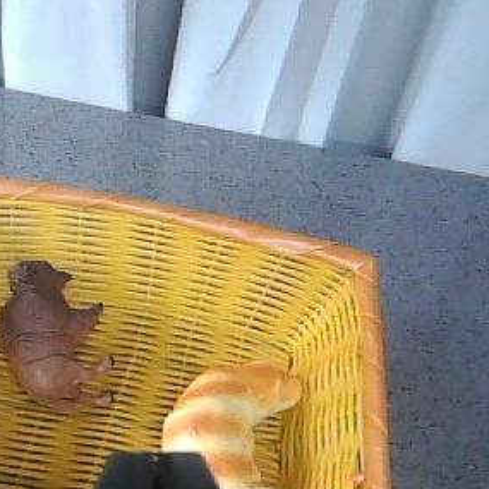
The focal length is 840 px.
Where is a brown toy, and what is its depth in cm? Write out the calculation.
Location: (40, 328)
Edges: (38, 261), (67, 413)
Span in pixels = sqrt((67 - 38)**2 + (413 - 261)**2) = 155 px
Actual span ~ 9.0 cm
Distance from the camera = focal length * actual span / span in pixels = 840 * 9.0 / 155 = 48.8 cm
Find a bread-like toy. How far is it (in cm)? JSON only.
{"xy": [215, 417], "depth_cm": 44.0}
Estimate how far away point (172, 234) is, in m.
0.506
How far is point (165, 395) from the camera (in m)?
0.494
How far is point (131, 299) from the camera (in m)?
0.524
